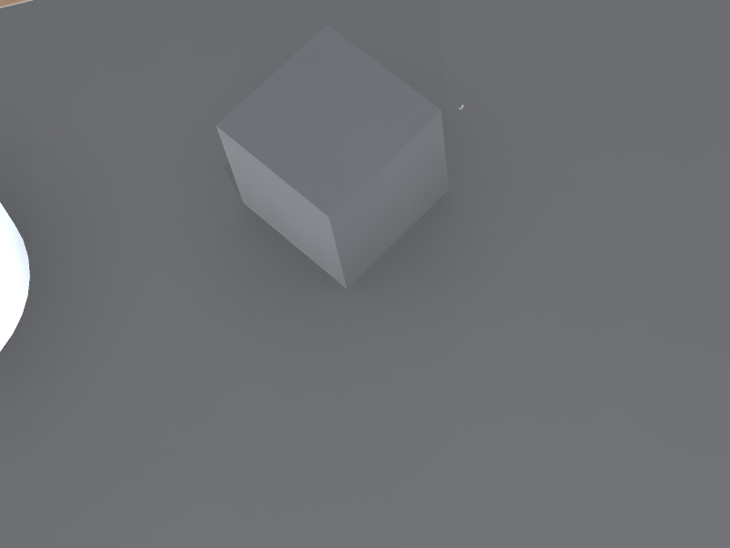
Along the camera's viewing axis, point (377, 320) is 0.45 m out.
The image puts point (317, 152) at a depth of 0.42 m.
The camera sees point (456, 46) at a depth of 0.49 m.
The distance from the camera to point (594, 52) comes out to 0.48 m.
